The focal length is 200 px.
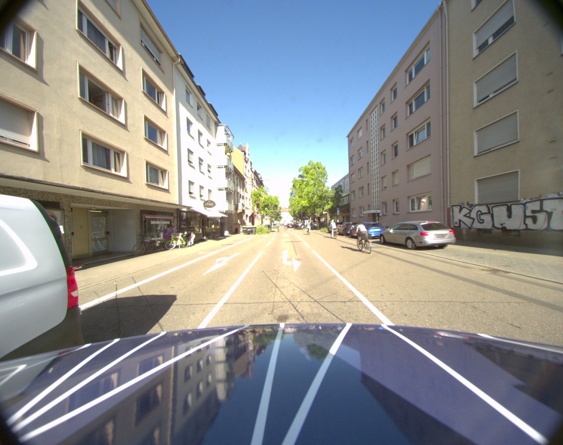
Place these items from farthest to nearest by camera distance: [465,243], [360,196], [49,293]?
[360,196]
[465,243]
[49,293]

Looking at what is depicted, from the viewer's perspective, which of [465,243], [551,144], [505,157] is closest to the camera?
[551,144]

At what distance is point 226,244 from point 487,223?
58.3 feet

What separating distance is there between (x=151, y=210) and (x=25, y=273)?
12484 millimetres

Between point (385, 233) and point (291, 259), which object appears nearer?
point (291, 259)

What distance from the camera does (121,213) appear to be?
1079cm

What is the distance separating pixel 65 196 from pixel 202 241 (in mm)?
12448

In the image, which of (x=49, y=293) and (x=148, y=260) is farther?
(x=148, y=260)

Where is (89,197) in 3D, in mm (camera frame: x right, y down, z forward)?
(-7612, -1058, 7791)

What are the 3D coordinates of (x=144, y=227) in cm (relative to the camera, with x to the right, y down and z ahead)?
(-845, 18, 1210)

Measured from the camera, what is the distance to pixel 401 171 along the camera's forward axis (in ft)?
59.8

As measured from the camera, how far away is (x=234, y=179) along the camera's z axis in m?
33.4

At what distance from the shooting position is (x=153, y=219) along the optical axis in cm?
1226

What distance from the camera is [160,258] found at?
10.6 metres

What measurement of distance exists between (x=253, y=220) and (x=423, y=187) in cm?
4213

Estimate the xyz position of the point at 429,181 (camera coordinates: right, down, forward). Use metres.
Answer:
(10.94, -3.19, 14.75)

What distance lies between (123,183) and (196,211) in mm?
6782

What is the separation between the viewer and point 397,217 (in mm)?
19066

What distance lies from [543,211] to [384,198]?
13.3 m

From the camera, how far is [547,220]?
821 cm

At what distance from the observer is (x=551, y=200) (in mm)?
8063

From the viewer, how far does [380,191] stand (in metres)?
22.3

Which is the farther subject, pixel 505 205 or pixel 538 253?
pixel 505 205
